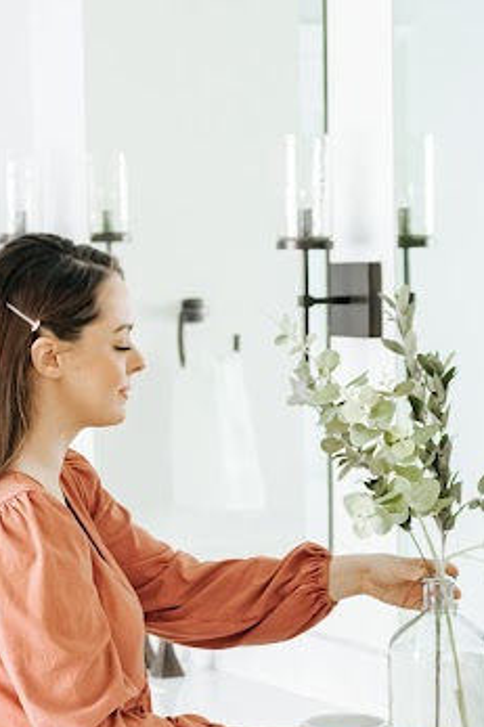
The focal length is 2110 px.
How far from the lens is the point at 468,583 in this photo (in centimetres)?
275

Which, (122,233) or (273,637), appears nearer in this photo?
(273,637)

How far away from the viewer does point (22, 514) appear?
2.27 meters

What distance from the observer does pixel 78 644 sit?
7.29 feet

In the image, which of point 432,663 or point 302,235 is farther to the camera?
point 302,235

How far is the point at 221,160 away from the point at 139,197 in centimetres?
26

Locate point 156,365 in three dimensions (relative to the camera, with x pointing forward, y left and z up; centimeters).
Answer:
(344, 14, 0)

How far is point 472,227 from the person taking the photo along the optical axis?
2.73m

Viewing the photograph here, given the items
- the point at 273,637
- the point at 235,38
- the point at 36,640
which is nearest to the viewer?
the point at 36,640

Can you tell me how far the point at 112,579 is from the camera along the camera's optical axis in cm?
238

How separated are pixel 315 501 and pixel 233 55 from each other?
2.25ft

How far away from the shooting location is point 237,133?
10.5ft

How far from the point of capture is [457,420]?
275 cm

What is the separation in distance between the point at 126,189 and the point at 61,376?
1133mm

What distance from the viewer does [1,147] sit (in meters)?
3.86

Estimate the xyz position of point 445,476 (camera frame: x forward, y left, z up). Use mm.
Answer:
(2424, -234, -130)

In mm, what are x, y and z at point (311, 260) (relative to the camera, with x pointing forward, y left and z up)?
(3031, -99, 145)

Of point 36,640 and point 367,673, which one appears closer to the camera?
point 36,640

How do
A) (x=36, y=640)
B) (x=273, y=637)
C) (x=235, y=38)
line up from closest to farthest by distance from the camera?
(x=36, y=640) < (x=273, y=637) < (x=235, y=38)

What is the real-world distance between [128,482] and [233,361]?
0.40 m

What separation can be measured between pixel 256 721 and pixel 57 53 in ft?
4.59

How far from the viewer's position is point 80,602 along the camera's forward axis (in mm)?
2242

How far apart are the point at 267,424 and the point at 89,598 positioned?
37.9 inches
